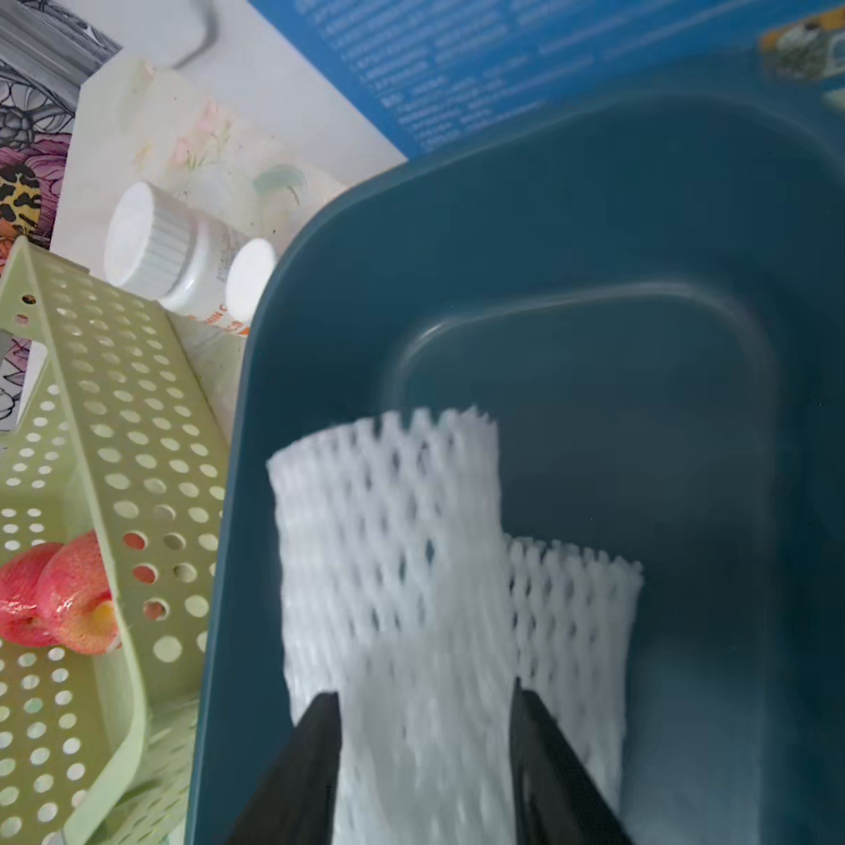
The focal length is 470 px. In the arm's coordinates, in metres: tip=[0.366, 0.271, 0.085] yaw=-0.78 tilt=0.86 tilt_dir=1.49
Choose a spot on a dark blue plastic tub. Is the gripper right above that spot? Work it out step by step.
Dark blue plastic tub: at (646, 274)
Going straight down, the gripper lands at: (445, 702)
Error right in the picture ≈ 0.034 m
Error up in the picture ≈ 0.105 m
Picture right, in the arm's axes = (cos(yaw), sin(yaw)) = (cos(-0.78), sin(-0.78)) = (0.711, -0.703)
Picture up, in the arm's axes = (-sin(yaw), cos(yaw)) = (0.703, 0.711)
Move = error right · picture right + error up · picture up = 0.034 · (0.711, -0.703) + 0.105 · (0.703, 0.711) = (0.098, 0.051) m
New position = tip + move = (0.366, 0.271) + (0.098, 0.051) = (0.464, 0.322) m
Length of the move = √(0.098² + 0.051²) = 0.110 m
Lined up (within 0.02 m)? 0.110 ≥ 0.02, so no
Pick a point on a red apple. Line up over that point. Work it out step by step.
Red apple: at (12, 611)
Going straight down, the gripper lands at: (445, 702)
Error right in the picture ≈ -0.315 m
Error up in the picture ≈ -0.017 m (measured parallel to the ground, though from here the point appears above the landing spot)
Picture right, in the arm's axes = (cos(yaw), sin(yaw)) = (cos(-0.78), sin(-0.78)) = (0.711, -0.703)
Picture up, in the arm's axes = (-sin(yaw), cos(yaw)) = (0.703, 0.711)
Move = error right · picture right + error up · picture up = -0.315 · (0.711, -0.703) + (-0.017) · (0.703, 0.711) = (-0.236, 0.209) m
New position = tip + move = (0.366, 0.271) + (-0.236, 0.209) = (0.130, 0.480) m
Length of the move = √((-0.236)² + 0.209²) = 0.315 m
Lined up to begin with (within 0.02 m)? 0.315 ≥ 0.02, so no
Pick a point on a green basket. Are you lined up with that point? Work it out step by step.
Green basket: at (59, 731)
Going straight down, the gripper lands at: (445, 702)
Error right in the picture ≈ -0.302 m
Error up in the picture ≈ -0.085 m
Picture right, in the arm's axes = (cos(yaw), sin(yaw)) = (cos(-0.78), sin(-0.78)) = (0.711, -0.703)
Picture up, in the arm's axes = (-sin(yaw), cos(yaw)) = (0.703, 0.711)
Move = error right · picture right + error up · picture up = -0.302 · (0.711, -0.703) + (-0.085) · (0.703, 0.711) = (-0.274, 0.152) m
New position = tip + move = (0.366, 0.271) + (-0.274, 0.152) = (0.092, 0.423) m
Length of the move = √((-0.274)² + 0.152²) = 0.313 m
Lined up (within 0.02 m)? 0.313 ≥ 0.02, so no
